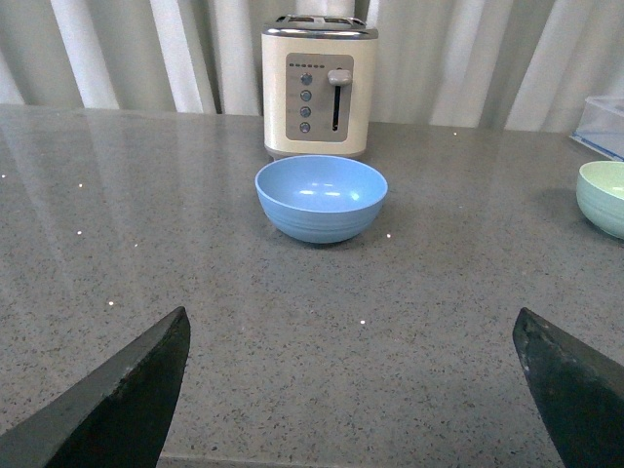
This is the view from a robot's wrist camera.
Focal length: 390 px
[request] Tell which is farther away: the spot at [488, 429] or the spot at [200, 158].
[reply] the spot at [200, 158]
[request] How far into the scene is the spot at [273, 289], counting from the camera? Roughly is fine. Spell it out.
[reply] three hundred forty-six millimetres
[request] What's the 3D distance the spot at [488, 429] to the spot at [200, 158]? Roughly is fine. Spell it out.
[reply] five hundred twenty millimetres
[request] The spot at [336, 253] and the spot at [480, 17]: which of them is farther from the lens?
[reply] the spot at [480, 17]
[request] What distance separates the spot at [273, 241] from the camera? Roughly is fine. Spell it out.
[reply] four hundred fourteen millimetres
